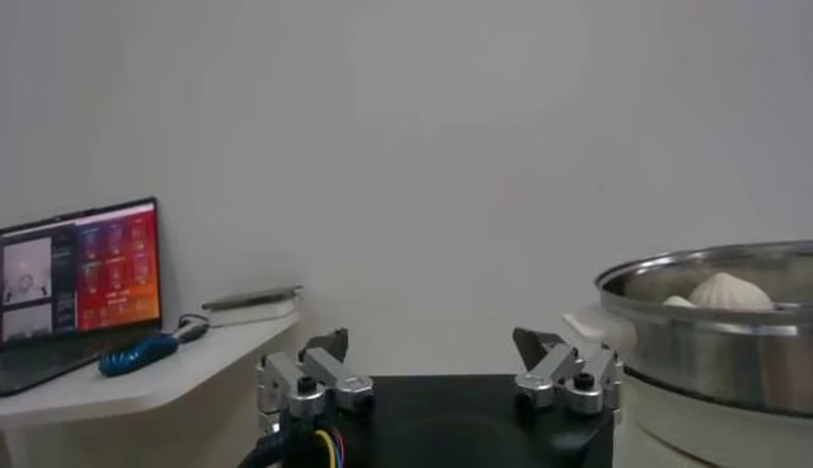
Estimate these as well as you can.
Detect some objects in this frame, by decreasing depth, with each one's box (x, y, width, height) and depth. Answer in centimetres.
laptop: [0, 198, 161, 198], 74.4 cm
white electric cooker: [565, 240, 248, 228], 30.8 cm
stainless steel steamer pot: [569, 242, 244, 175], 28.1 cm

